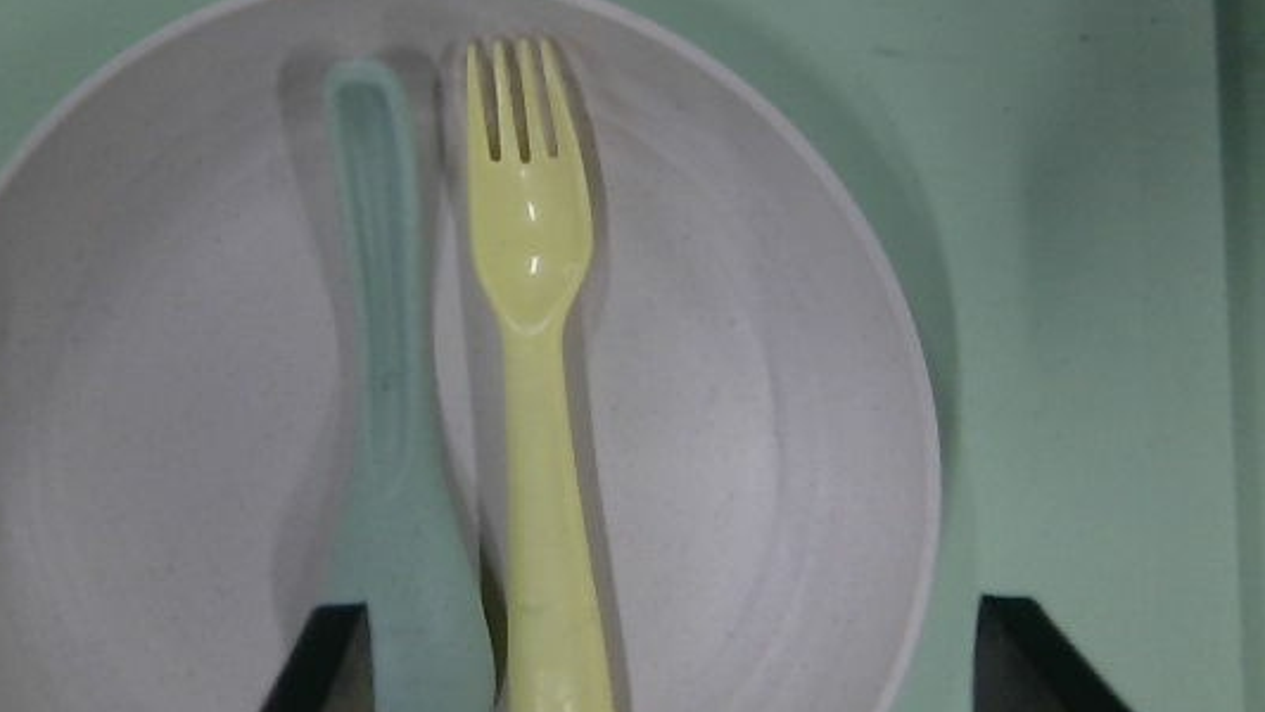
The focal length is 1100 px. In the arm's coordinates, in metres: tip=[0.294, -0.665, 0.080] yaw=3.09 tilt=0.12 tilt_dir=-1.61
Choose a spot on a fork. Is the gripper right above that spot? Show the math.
Fork: pixel (542, 454)
Going straight down, the gripper lands at: (647, 521)
Offset right in the image ≈ -0.021 m
Offset up in the image ≈ 0.016 m
Image right, in the arm's axes = (cos(yaw), sin(yaw)) = (cos(3.09), sin(3.09)) = (-0.999, 0.052)
Image up, in the arm's axes = (-sin(yaw), cos(yaw)) = (-0.052, -0.999)
Move = offset right * image right + offset up * image up = -0.021 * (-0.999, 0.052) + 0.016 * (-0.052, -0.999) = (0.020, -0.017) m
Target = tip + move = (0.294, -0.665) + (0.020, -0.017) = (0.314, -0.682) m
Length of the move = sqrt(0.020^2 + (-0.017)^2) = 0.026 m
Lined up (within 0.02 m)? 0.026 >= 0.02, so no
